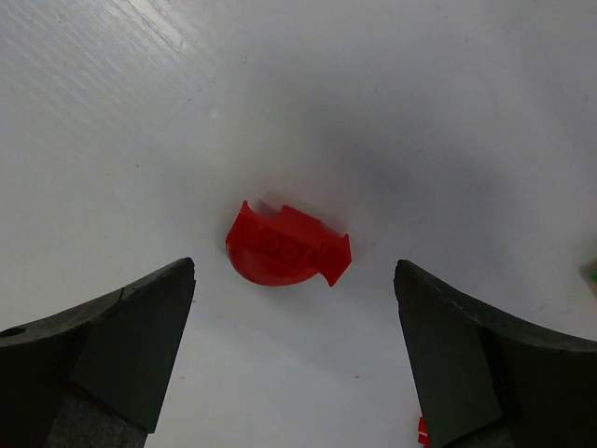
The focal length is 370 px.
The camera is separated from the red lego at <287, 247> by 0.143 m.
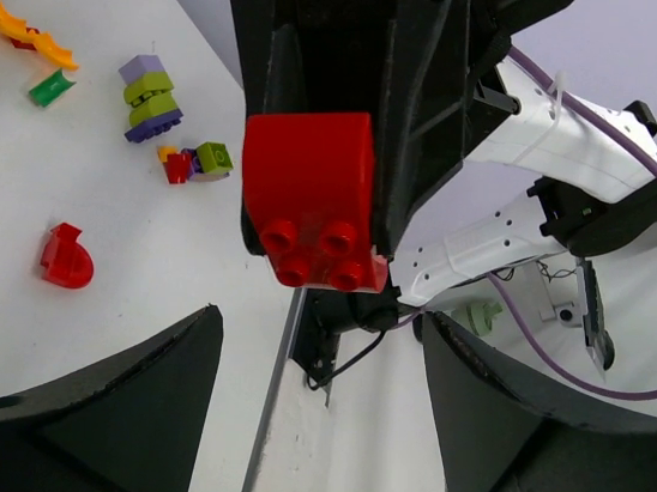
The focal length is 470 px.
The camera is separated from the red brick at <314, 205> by 0.115 m.
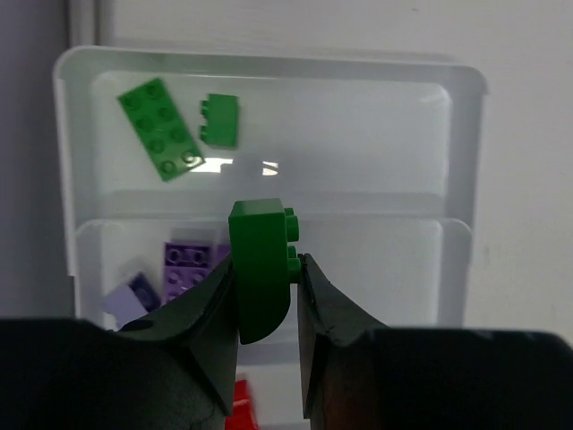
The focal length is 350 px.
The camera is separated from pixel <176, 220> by 0.253 m.
